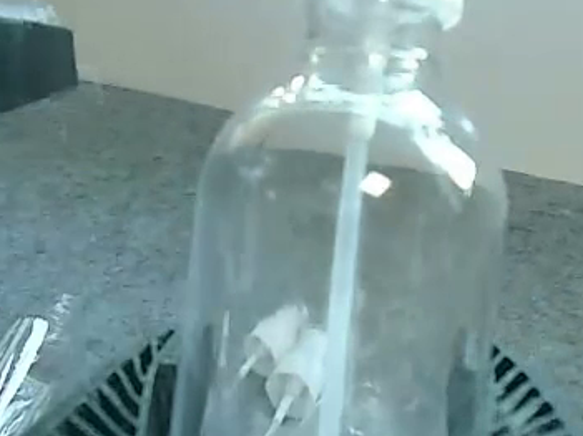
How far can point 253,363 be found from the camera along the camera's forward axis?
9.0 cm

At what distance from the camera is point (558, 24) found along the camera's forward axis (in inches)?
17.00

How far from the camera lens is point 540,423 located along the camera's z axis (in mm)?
95

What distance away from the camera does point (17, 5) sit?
0.64 metres

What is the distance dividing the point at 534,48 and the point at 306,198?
1.313 feet

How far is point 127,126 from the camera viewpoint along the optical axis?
22.05 inches

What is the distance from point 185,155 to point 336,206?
44.3 cm

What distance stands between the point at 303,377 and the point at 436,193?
0.03m

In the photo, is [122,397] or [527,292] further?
[527,292]

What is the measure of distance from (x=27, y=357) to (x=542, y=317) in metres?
0.24

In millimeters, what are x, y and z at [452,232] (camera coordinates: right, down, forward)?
(19, 2, 87)

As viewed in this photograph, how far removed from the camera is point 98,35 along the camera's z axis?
24.04 inches

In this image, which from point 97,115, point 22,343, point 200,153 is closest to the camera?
point 22,343

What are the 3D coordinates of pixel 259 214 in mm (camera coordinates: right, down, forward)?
(-4, 0, 88)

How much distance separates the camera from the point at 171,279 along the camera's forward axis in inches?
15.64

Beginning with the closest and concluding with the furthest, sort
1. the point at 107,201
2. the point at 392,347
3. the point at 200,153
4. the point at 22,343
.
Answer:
the point at 392,347, the point at 22,343, the point at 107,201, the point at 200,153

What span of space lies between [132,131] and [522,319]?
0.32 metres

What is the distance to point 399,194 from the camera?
0.274 ft

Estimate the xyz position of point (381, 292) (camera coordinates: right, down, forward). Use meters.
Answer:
(0.010, 0.009, 0.086)

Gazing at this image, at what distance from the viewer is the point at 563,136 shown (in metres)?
0.46

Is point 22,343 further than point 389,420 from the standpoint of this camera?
Yes

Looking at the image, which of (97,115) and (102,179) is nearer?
(102,179)

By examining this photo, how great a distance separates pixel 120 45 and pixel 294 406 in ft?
1.83
